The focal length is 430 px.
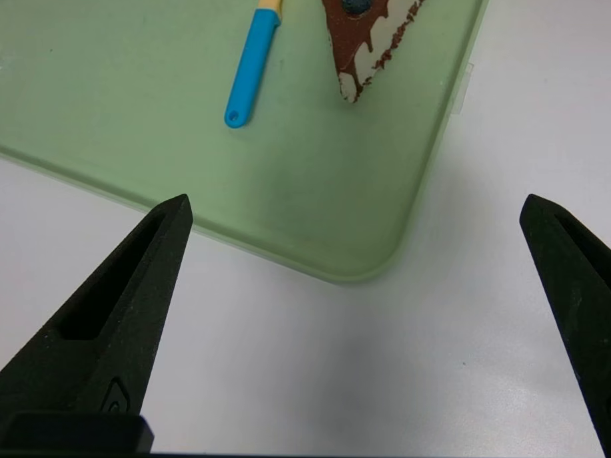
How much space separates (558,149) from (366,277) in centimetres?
12.2

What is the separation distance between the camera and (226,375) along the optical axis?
10.16 inches

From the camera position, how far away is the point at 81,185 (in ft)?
0.966

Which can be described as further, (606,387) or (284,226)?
(284,226)

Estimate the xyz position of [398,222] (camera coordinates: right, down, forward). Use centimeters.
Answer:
(5.2, -0.4, 24.1)

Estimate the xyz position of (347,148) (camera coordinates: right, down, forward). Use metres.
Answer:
(0.025, -0.047, 0.253)

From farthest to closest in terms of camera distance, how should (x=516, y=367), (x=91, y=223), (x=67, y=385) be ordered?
(x=91, y=223) → (x=516, y=367) → (x=67, y=385)

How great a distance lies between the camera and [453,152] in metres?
0.238

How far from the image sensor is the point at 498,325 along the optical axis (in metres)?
0.221

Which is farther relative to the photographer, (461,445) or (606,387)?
(461,445)

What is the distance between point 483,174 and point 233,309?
0.535 ft

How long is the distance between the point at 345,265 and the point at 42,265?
0.214 meters

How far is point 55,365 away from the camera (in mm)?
72

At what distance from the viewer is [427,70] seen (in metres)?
0.246

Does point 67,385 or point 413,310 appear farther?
point 413,310

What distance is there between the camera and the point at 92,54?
0.313m

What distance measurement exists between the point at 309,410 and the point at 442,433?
0.072 m

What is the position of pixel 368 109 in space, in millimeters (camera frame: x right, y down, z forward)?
(37, -70, 253)

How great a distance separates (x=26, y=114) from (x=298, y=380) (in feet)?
0.905

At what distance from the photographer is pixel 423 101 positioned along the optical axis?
24.4 cm

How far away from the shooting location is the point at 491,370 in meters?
0.220

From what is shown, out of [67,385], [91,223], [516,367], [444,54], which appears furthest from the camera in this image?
[91,223]

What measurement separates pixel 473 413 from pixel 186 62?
0.900ft
